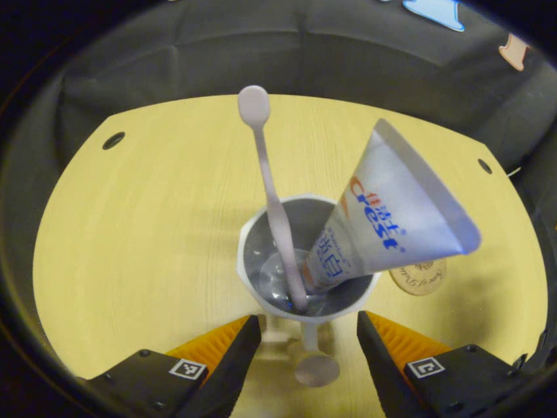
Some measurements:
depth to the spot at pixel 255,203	24.0 cm
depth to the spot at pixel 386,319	10.6 cm
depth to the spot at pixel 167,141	31.5 cm
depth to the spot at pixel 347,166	28.9 cm
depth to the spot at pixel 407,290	17.7 cm
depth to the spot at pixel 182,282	18.1 cm
